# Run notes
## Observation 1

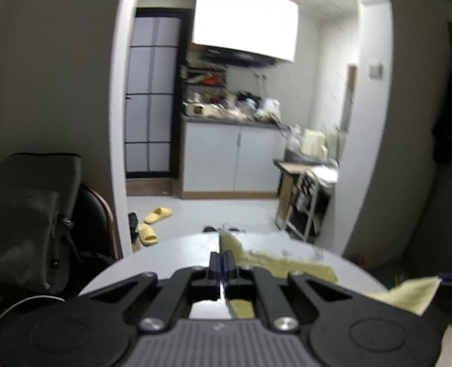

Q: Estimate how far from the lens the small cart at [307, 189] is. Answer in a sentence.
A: The z-distance from the camera to the small cart at [307, 189] is 134.4 centimetres.
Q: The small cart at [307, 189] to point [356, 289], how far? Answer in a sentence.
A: The small cart at [307, 189] and point [356, 289] sit about 104.7 centimetres from each other.
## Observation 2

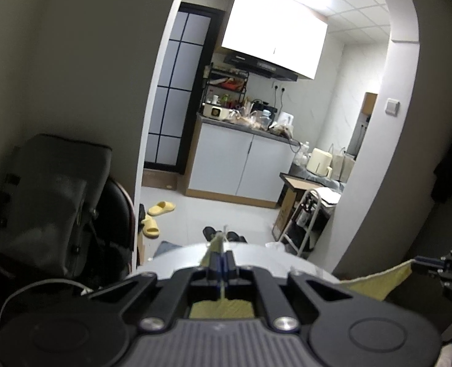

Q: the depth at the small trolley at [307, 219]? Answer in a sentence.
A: From the lens, the small trolley at [307, 219] is about 139.9 centimetres away.
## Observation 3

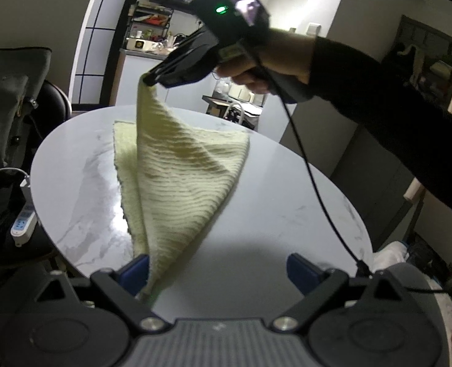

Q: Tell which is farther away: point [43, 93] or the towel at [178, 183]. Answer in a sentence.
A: Of point [43, 93] and the towel at [178, 183], the one farther from the camera is point [43, 93].
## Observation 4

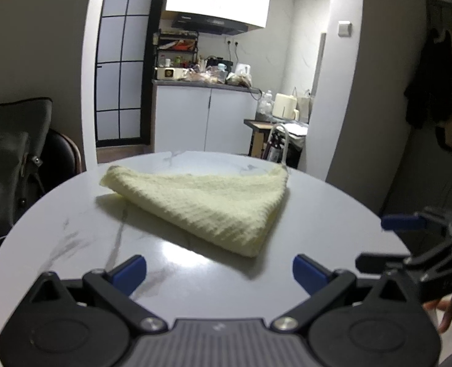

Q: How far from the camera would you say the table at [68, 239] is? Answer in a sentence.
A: The table at [68, 239] sits 20.0 centimetres from the camera.
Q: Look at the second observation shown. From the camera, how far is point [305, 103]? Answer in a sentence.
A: The picture puts point [305, 103] at a depth of 249.7 centimetres.
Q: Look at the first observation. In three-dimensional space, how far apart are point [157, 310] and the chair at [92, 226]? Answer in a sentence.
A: A straight line from point [157, 310] to the chair at [92, 226] would be 61.8 centimetres long.
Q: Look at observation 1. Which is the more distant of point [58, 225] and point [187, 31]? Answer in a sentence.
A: Between point [58, 225] and point [187, 31], the more distant from the lens is point [187, 31].
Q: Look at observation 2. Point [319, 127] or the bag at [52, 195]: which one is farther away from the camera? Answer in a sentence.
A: Of point [319, 127] and the bag at [52, 195], the one with the larger depth is point [319, 127].
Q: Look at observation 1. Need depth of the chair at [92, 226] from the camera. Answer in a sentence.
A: Relative to the camera, the chair at [92, 226] sits at a depth of 56.0 centimetres.
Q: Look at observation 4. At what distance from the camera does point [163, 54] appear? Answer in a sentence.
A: Seen from the camera, point [163, 54] lies at a depth of 194.6 centimetres.
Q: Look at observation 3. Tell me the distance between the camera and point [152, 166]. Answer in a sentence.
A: The range from the camera to point [152, 166] is 25.2 centimetres.
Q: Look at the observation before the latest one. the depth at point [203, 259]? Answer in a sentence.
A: The depth of point [203, 259] is 17.9 centimetres.
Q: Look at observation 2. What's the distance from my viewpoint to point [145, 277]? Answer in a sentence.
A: Relative to the camera, point [145, 277] sits at a depth of 8.5 centimetres.
